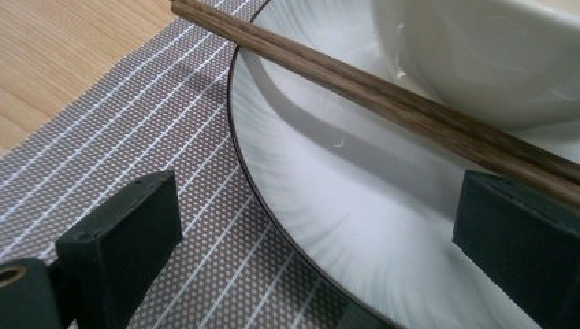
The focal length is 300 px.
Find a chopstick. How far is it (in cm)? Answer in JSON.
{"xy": [382, 96], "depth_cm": 9.7}
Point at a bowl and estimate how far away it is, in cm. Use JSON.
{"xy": [479, 47], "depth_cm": 7.0}
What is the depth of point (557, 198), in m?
0.072
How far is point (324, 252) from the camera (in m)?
0.084
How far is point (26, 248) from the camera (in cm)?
10.9
